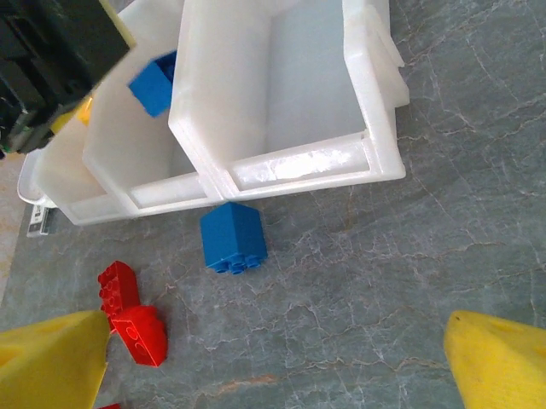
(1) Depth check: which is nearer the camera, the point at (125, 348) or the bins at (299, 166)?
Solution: The bins at (299, 166)
